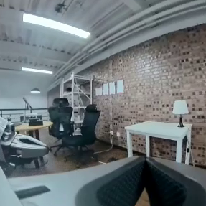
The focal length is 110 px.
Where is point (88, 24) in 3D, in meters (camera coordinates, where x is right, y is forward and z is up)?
(-0.448, 2.307, 1.774)

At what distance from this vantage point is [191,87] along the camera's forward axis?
1.168 meters

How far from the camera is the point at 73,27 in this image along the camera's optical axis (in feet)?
5.458

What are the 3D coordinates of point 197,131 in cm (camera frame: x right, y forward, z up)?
(126.4, 110.0, -42.0)

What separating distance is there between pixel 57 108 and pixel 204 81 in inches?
104.90

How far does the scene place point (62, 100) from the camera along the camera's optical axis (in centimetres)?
232.7

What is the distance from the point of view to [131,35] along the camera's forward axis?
2.117 meters

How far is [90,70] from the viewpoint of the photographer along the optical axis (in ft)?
11.432

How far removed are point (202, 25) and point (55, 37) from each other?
11.287 feet

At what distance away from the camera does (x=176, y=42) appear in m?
1.322

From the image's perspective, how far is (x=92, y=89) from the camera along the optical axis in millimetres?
3328

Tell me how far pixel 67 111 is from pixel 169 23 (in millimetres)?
2623

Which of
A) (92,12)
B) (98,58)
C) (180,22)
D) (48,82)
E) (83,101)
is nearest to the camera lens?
(180,22)

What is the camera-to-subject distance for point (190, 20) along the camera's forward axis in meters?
1.074

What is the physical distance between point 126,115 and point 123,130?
329 mm

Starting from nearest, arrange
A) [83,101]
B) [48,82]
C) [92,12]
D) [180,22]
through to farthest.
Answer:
[180,22]
[92,12]
[83,101]
[48,82]

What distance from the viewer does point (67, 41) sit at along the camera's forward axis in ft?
10.137

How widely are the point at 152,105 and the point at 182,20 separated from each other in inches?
62.32

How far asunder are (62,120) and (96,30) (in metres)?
2.215

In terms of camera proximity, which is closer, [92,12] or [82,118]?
[92,12]

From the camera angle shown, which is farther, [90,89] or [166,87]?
[90,89]

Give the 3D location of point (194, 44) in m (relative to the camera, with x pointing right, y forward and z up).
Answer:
(1.268, 1.076, 0.905)

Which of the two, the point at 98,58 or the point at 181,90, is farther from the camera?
the point at 98,58
